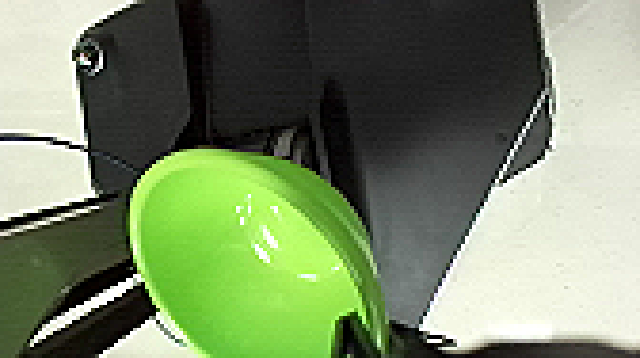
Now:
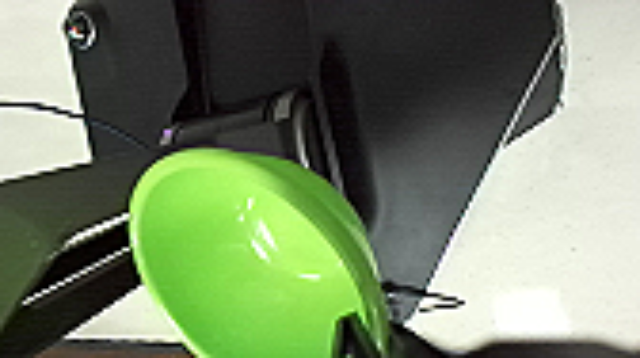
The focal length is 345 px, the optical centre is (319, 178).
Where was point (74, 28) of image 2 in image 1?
[82, 54]
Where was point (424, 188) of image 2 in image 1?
[419, 226]
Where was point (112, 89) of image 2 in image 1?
[116, 114]
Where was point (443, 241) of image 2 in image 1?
[436, 280]
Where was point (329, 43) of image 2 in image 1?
[329, 82]
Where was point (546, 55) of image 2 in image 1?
[537, 103]
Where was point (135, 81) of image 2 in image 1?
[139, 108]
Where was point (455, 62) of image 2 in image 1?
[450, 106]
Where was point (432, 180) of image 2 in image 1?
[427, 219]
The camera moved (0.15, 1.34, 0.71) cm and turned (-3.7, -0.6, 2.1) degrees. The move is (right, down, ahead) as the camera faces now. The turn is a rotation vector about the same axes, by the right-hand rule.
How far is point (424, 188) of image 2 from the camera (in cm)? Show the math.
Match in image 1: (419, 226)
Lens distortion: small
Corrected for the turn = (419, 226) rotated by (3.7, 0.6, -2.1) degrees = (424, 200)
Shift in y = 200 - 188 = 12 px
Pixels from centre = 200 - 178 = 22 px
Depth = (focal length × move down - pixels from centre × move ahead) / shift = (345 × 1.34 - 22 × 0.71) / 12 = (462.3 - 15.62) / 12 = 446.68 / 12 = 37.2 cm
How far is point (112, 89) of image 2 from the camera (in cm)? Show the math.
Match in image 1: (116, 114)
Lens distortion: small
Corrected for the turn = (116, 114) rotated by (3.7, 0.6, -2.1) degrees = (116, 99)
Shift in y = 99 - 89 = 10 px
Pixels from centre = 99 - 178 = -79 px
Depth = (focal length × move down - pixels from centre × move ahead) / shift = (345 × 1.34 - (-79) × 0.71) / 10 = (462.3 - (-56.09)) / 10 = 518.39 / 10 = 51.8 cm
